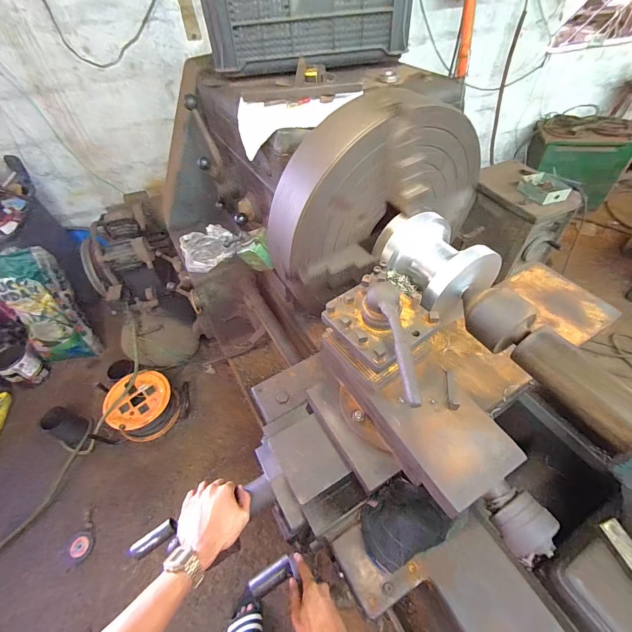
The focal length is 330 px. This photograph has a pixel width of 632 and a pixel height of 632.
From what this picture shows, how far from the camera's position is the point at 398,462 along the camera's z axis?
0.53 meters

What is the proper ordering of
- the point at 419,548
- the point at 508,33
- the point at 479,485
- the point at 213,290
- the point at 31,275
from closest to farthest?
the point at 479,485, the point at 419,548, the point at 213,290, the point at 31,275, the point at 508,33

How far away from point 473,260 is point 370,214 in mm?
214

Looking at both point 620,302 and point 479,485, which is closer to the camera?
point 479,485

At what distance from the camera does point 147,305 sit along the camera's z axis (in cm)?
139.2

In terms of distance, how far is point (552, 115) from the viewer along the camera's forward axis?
2.16 m

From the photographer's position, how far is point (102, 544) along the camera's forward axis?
4.110 ft

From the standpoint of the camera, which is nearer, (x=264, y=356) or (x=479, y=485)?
(x=479, y=485)

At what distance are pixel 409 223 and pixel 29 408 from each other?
1841 mm

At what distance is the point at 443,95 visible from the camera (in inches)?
31.84

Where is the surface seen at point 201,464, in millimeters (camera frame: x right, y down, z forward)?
(-514, 667, 1475)

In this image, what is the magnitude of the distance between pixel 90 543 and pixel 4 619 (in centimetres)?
30.0

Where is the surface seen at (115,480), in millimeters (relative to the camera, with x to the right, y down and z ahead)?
(-830, 679, 1358)

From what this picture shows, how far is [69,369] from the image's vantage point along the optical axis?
1695 millimetres

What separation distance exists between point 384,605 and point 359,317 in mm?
428

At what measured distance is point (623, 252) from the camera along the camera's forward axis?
199.0 centimetres

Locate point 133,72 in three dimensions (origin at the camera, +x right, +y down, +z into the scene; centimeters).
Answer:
(-85.9, -114.7, 154.8)

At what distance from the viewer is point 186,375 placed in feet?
5.31

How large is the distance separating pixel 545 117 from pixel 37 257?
3030 mm

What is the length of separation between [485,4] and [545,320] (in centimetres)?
192.2

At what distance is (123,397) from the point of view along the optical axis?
4.604ft

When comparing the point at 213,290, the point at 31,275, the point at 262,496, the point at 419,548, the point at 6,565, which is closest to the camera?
the point at 419,548

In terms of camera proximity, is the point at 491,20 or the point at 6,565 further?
the point at 491,20
